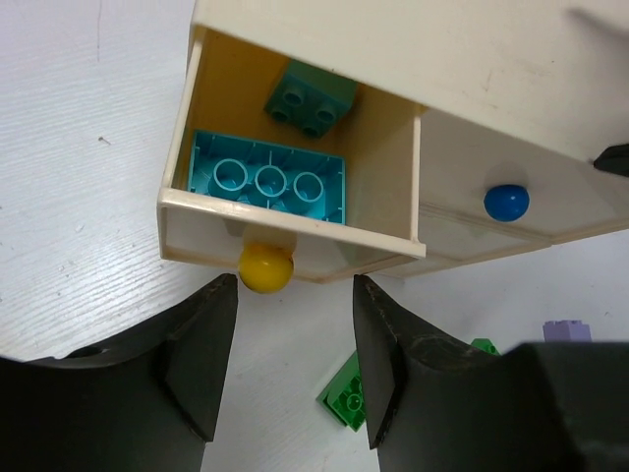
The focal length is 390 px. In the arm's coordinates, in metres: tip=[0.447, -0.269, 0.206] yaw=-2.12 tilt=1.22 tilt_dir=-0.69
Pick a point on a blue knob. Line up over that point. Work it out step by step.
Blue knob: pixel (506, 202)
Spot straight below the gripper: (293, 283)
Error right in the picture: about 0.096 m
Error up in the picture: about 0.041 m
Picture right, in the arm's axes = (cos(yaw), sin(yaw)) = (cos(-2.12), sin(-2.12)) = (-0.522, -0.853)
Picture up, in the arm's axes = (-sin(yaw), cos(yaw)) = (0.853, -0.522)
Move = error right * picture right + error up * picture up = 0.096 * (-0.522, -0.853) + 0.041 * (0.853, -0.522) = (-0.015, -0.103) m
Goal = tip + move = (0.447, -0.269) + (-0.015, -0.103) = (0.432, -0.372) m
Distance to move = sqrt((-0.015)^2 + (-0.103)^2) = 0.104 m
Lined up to begin with (within 0.02 m)? 0.104 >= 0.02, so no
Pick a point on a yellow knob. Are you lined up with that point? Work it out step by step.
Yellow knob: pixel (265, 267)
Spot straight below the gripper: (293, 283)
Error right in the picture: about -0.015 m
Error up in the picture: about 0.001 m
Picture right, in the arm's axes = (cos(yaw), sin(yaw)) = (cos(-2.12), sin(-2.12)) = (-0.522, -0.853)
Picture up, in the arm's axes = (-sin(yaw), cos(yaw)) = (0.853, -0.522)
Move = error right * picture right + error up * picture up = -0.015 * (-0.522, -0.853) + 0.001 * (0.853, -0.522) = (0.009, 0.012) m
Goal = tip + move = (0.447, -0.269) + (0.009, 0.012) = (0.456, -0.257) m
Distance to move = sqrt(0.009^2 + 0.012^2) = 0.015 m
Lined up (within 0.02 m)? 0.015 < 0.02, so yes
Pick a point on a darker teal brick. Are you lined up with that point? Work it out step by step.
Darker teal brick: pixel (311, 97)
Spot straight below the gripper: (293, 283)
Error right in the picture: about 0.001 m
Error up in the picture: about 0.075 m
Picture right, in the arm's axes = (cos(yaw), sin(yaw)) = (cos(-2.12), sin(-2.12)) = (-0.522, -0.853)
Picture up, in the arm's axes = (-sin(yaw), cos(yaw)) = (0.853, -0.522)
Move = error right * picture right + error up * picture up = 0.001 * (-0.522, -0.853) + 0.075 * (0.853, -0.522) = (0.063, -0.040) m
Goal = tip + move = (0.447, -0.269) + (0.063, -0.040) = (0.510, -0.309) m
Distance to move = sqrt(0.063^2 + (-0.040)^2) = 0.075 m
Lined up (within 0.02 m)? 0.075 >= 0.02, so no
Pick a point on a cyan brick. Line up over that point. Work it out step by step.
Cyan brick: pixel (267, 180)
Spot straight below the gripper: (293, 283)
Error right in the picture: about -0.013 m
Error up in the picture: about 0.040 m
Picture right, in the arm's axes = (cos(yaw), sin(yaw)) = (cos(-2.12), sin(-2.12)) = (-0.522, -0.853)
Picture up, in the arm's axes = (-sin(yaw), cos(yaw)) = (0.853, -0.522)
Move = error right * picture right + error up * picture up = -0.013 * (-0.522, -0.853) + 0.040 * (0.853, -0.522) = (0.041, -0.010) m
Goal = tip + move = (0.447, -0.269) + (0.041, -0.010) = (0.488, -0.279) m
Distance to move = sqrt(0.041^2 + (-0.010)^2) = 0.042 m
Lined up to begin with (within 0.02 m)? 0.042 >= 0.02, so no
